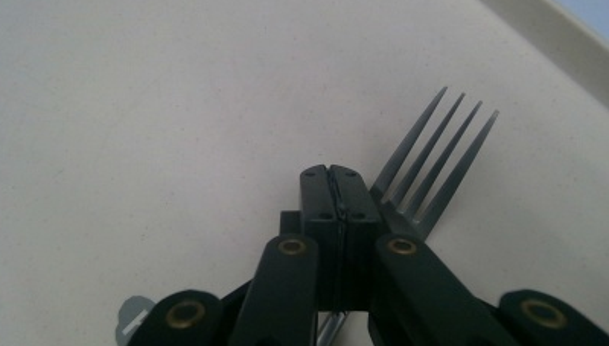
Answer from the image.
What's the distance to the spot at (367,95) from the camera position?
5.2in.
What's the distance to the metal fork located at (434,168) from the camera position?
4.4in.
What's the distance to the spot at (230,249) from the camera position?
4.6in.
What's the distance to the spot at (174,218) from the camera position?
4.8in.
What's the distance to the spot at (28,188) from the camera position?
5.1in.
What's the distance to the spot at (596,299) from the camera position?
4.1in.
